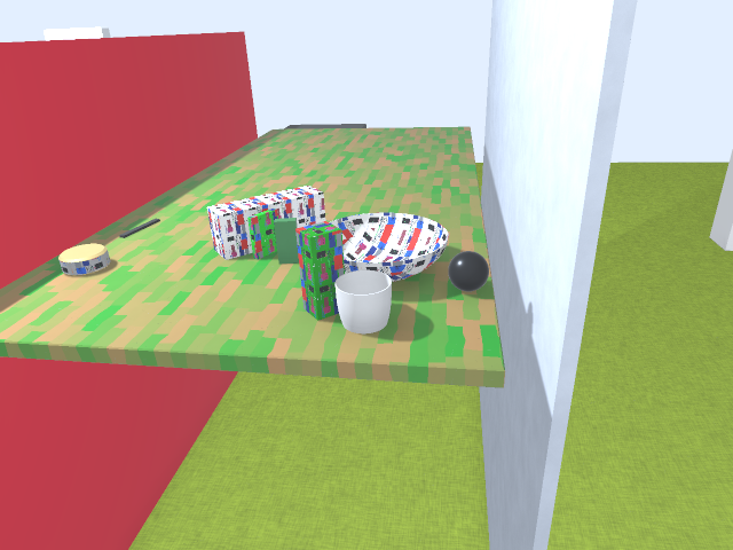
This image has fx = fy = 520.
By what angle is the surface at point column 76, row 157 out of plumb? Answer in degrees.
0

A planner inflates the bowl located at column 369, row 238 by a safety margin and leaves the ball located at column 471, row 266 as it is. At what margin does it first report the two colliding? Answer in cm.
2.3

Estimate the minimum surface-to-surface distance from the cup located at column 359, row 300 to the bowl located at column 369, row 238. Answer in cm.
2.9

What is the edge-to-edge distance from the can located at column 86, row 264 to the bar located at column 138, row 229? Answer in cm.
11.4

